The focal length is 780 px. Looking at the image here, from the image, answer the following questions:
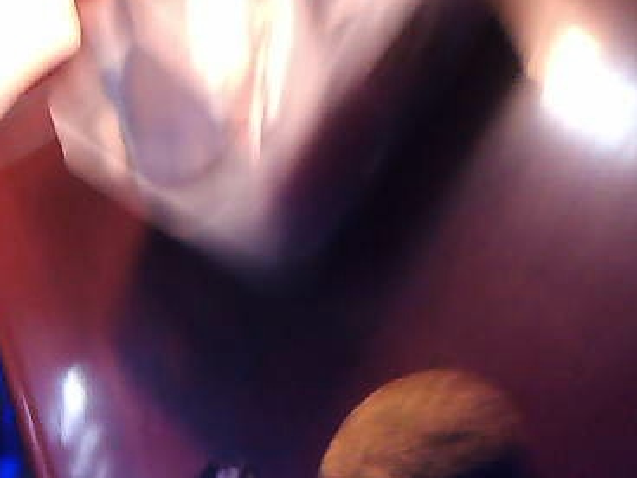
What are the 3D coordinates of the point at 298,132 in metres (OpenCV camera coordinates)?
(-0.009, -0.048, 0.354)

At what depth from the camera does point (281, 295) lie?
1.347ft

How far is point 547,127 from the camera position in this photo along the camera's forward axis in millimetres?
376

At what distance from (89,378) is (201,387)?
0.276 ft

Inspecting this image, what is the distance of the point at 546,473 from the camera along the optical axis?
0.306 m

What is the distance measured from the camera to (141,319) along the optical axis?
1.495ft

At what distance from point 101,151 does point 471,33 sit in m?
0.206

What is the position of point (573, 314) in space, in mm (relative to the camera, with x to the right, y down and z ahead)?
(104, 30, 329)

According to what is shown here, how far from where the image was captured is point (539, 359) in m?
0.328

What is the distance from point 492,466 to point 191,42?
230 millimetres

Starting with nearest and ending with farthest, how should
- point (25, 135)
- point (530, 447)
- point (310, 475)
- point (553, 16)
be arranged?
1. point (530, 447)
2. point (310, 475)
3. point (553, 16)
4. point (25, 135)

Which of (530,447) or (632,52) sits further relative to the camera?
(632,52)

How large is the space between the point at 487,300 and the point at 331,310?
0.079 meters

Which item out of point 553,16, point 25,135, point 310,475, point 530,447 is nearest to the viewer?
point 530,447

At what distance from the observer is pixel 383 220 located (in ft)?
1.309

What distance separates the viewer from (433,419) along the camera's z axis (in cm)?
30.5

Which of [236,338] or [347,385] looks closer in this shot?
[347,385]

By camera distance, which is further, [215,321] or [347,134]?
[215,321]

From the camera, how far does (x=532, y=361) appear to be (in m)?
0.328

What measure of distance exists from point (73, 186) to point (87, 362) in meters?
0.147

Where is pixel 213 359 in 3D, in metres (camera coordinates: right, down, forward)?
(-0.054, 0.062, 0.415)

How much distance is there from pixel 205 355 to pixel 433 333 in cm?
12.8

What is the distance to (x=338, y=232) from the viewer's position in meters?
0.402
